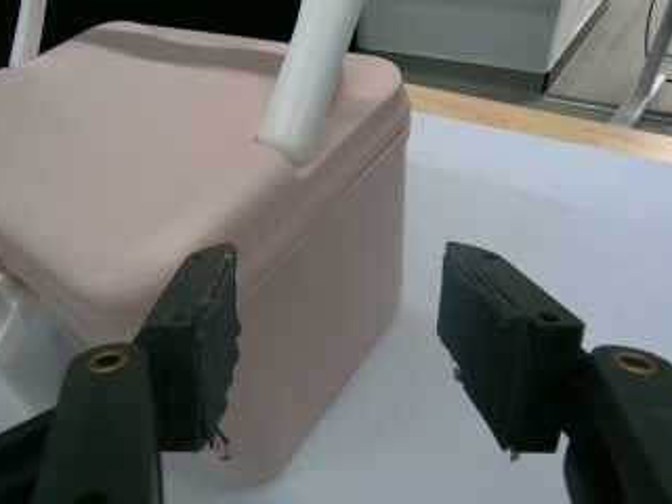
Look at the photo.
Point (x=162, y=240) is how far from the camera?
I'd say 125 millimeters.
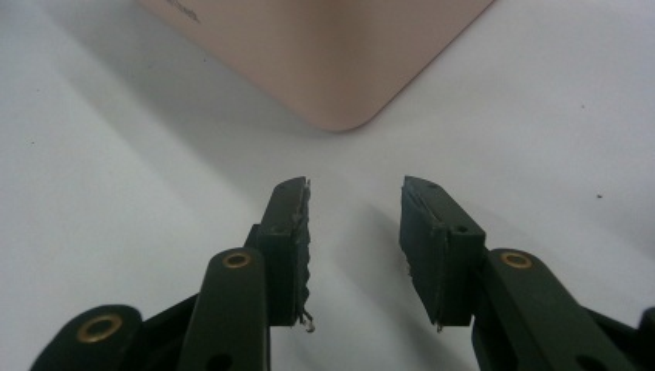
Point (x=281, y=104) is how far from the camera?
I'd say 158 millimeters.
